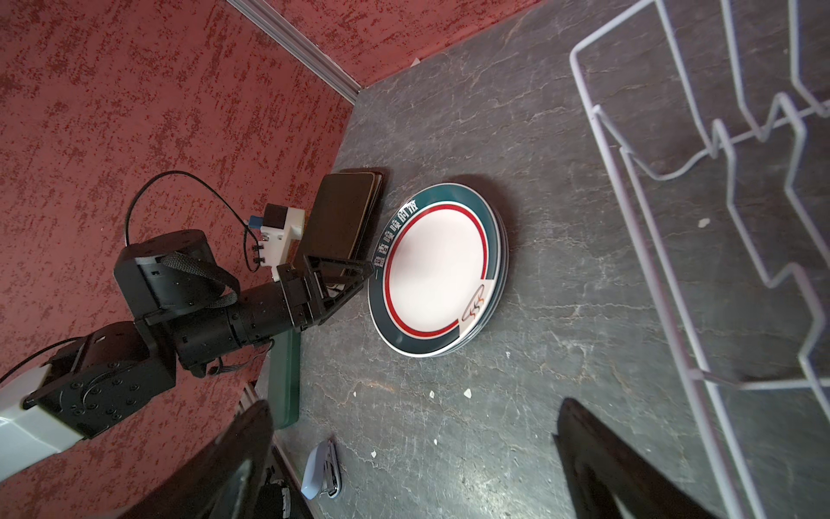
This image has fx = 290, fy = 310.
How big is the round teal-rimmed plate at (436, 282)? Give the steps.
True size ≈ 20.1 cm
Opposite edges: (424, 356), (452, 183)
Apparent size = sqrt((452 - 424)^2 + (356 - 183)^2) = 175 px
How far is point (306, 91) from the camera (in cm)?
70.4
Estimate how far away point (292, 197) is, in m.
0.71
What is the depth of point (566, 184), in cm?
29.9
